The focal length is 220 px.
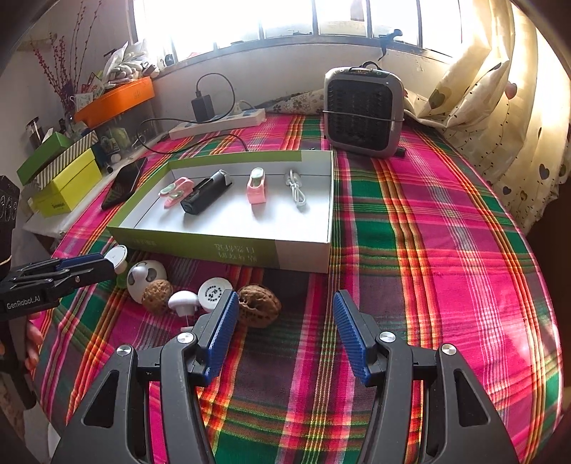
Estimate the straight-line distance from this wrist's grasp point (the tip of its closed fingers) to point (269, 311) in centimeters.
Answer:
1.3

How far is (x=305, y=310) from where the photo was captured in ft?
0.49

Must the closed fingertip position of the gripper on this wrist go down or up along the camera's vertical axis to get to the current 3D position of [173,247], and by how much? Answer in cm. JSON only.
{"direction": "up", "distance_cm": 2.9}

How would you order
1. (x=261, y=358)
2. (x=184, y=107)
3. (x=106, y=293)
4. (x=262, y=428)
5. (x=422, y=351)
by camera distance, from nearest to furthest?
(x=422, y=351) → (x=262, y=428) → (x=261, y=358) → (x=106, y=293) → (x=184, y=107)

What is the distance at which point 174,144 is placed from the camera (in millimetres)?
460

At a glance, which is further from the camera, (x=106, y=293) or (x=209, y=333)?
(x=106, y=293)

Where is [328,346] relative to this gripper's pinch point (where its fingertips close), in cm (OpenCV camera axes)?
(2.9, 3.4, 0.1)

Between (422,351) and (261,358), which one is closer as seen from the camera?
(422,351)

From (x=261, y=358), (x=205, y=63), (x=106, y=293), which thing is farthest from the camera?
(x=205, y=63)

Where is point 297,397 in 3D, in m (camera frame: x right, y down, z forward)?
(0.009, 0.096, 0.109)

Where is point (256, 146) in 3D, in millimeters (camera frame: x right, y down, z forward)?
(-48, -161, 356)

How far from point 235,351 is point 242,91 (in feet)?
2.02

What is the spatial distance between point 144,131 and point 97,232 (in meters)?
0.45

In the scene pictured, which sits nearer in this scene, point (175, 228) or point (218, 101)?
point (175, 228)

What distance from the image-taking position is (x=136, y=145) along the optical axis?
512 mm

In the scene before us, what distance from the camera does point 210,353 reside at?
0.07 m

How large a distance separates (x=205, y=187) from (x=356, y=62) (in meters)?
0.49

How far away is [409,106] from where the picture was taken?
370 millimetres

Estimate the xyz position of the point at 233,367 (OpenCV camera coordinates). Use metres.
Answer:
(-0.034, 0.085, 0.125)

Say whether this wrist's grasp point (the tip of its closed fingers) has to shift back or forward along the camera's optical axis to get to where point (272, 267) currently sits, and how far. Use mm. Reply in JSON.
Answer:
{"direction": "forward", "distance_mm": 46}

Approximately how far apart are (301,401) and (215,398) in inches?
2.16

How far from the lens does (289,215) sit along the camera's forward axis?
21.9 cm

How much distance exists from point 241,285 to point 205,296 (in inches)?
1.34

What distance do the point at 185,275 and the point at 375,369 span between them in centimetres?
17.1

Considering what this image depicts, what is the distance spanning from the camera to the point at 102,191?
0.36m

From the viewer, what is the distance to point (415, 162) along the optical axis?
0.29 metres

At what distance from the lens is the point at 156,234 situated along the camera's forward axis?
17.4 cm
